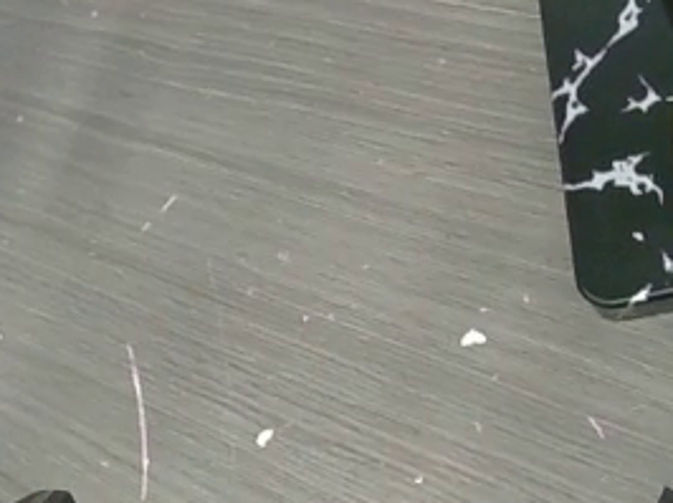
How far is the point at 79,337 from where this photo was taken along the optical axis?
51.8 cm

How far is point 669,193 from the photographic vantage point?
14.67 inches

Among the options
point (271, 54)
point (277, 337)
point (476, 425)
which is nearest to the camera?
point (476, 425)

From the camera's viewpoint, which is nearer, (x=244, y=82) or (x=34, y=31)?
(x=244, y=82)

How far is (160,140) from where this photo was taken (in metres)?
0.532

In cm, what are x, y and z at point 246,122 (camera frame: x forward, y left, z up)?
(50.8, 4.4, 6.2)

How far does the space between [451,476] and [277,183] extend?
6.69 inches

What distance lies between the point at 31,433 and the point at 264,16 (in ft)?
0.803

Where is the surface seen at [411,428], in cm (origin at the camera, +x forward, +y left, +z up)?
(41.3, -3.2, -7.5)

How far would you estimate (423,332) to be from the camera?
0.424 m

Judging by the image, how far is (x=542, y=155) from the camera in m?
0.424

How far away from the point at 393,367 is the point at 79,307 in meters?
0.187

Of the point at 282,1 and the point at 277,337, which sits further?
the point at 282,1

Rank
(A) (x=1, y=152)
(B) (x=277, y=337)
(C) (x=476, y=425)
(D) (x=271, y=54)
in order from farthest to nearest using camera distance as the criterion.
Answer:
(A) (x=1, y=152), (D) (x=271, y=54), (B) (x=277, y=337), (C) (x=476, y=425)

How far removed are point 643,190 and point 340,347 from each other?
5.77 inches

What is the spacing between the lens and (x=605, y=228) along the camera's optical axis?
1.247 ft

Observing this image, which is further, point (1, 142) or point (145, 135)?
point (1, 142)

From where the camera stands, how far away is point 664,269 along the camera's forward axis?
1.193 feet

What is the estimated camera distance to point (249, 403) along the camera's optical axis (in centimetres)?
45.6

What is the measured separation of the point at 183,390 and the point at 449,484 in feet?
0.477

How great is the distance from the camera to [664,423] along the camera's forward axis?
0.364 meters

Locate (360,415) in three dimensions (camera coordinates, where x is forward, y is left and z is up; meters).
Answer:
(0.427, -0.011, -0.072)

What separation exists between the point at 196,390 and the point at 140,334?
0.156 ft
